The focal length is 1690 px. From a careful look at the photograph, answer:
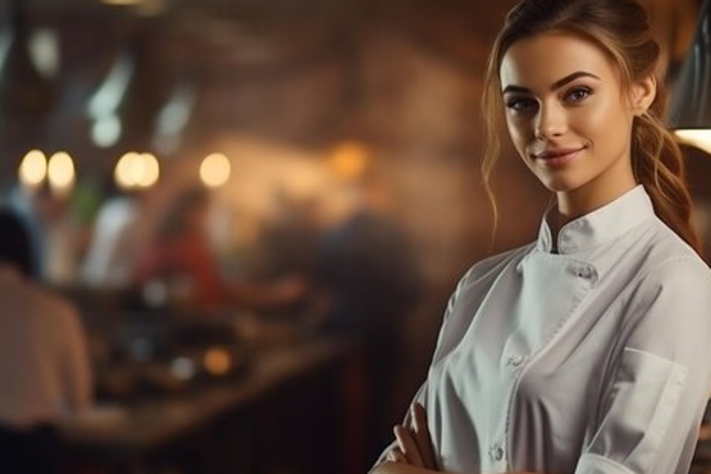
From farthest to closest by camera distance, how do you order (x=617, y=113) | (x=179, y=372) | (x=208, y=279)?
(x=208, y=279) → (x=179, y=372) → (x=617, y=113)

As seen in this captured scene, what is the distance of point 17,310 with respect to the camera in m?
5.91

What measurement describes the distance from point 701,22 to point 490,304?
942mm

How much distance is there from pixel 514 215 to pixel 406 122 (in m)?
1.18

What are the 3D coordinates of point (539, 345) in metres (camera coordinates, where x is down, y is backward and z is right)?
(0.13, -2.01, 0.22)

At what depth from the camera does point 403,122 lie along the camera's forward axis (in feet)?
41.8

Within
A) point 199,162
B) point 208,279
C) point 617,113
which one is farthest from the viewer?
point 199,162

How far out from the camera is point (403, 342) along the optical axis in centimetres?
1281

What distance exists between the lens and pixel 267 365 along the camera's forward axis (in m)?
9.21

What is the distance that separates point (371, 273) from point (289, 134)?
130cm

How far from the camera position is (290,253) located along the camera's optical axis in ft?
43.3

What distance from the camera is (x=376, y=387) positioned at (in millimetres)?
12573

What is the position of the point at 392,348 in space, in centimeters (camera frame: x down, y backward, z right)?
(83, -1263, 28)

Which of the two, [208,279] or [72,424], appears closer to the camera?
[72,424]

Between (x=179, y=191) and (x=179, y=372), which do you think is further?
(x=179, y=191)

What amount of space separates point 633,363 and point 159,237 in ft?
37.8

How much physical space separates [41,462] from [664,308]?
427 cm

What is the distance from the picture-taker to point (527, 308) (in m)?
2.09

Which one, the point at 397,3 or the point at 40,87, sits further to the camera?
the point at 397,3

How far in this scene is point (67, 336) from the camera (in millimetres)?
6028

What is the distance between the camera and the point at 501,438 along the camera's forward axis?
2.02m

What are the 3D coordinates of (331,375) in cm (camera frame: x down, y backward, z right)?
(91, -1113, -16)

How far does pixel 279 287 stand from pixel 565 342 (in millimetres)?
10420
